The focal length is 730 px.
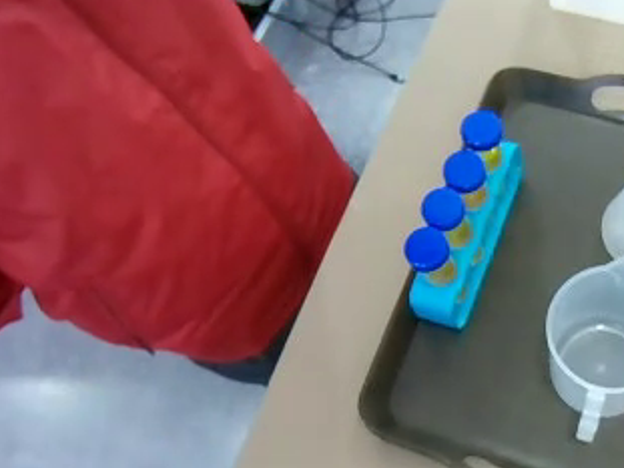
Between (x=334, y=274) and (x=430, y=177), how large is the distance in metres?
0.134

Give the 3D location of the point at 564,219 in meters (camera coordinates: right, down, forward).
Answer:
(0.231, -0.017, 0.645)

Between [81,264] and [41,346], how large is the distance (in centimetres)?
146.2

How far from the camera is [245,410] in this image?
5.463 ft

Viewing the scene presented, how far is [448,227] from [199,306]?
294 millimetres

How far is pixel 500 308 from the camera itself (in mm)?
627

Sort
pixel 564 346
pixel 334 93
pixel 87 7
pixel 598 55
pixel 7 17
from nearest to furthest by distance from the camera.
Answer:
pixel 7 17 → pixel 87 7 → pixel 564 346 → pixel 598 55 → pixel 334 93

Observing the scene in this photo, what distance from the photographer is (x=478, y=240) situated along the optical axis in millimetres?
602

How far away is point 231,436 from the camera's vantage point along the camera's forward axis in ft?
5.402

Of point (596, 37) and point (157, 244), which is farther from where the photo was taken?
point (596, 37)

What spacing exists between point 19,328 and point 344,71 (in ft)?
3.815

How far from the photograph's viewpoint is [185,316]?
73.7 centimetres

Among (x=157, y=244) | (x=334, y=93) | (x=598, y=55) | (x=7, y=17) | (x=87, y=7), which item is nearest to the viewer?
(x=7, y=17)

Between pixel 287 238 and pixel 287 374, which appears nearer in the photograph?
pixel 287 374

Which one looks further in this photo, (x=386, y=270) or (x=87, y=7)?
(x=386, y=270)

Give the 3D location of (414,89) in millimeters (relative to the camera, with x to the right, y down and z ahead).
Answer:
(106, -155, 762)

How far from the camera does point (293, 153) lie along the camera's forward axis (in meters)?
0.729

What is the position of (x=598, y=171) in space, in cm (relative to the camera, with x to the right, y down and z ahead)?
(27.0, -6.4, 65.6)

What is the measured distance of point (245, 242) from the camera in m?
0.720

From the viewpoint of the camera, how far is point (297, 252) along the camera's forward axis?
2.610 feet

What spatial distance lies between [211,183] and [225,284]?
0.409 feet

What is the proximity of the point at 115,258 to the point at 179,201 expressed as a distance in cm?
7.4

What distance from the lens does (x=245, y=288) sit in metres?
0.765
